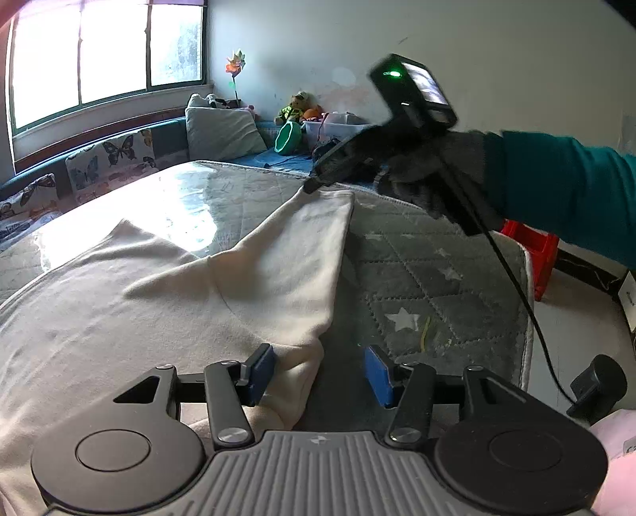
depth from camera for point (x=425, y=176) About 24.6 cm.
Tell me how far it is between point (x=476, y=382) and point (x=254, y=189). About 42.0 cm.
Next: point (x=279, y=144) or point (x=254, y=189), which is closer to the camera? Point (x=254, y=189).
How far off is point (x=77, y=276) from whoever took this picture? About 23.2 cm.
Any idea how far point (x=77, y=276) is from point (x=189, y=105)? About 217.7 cm.
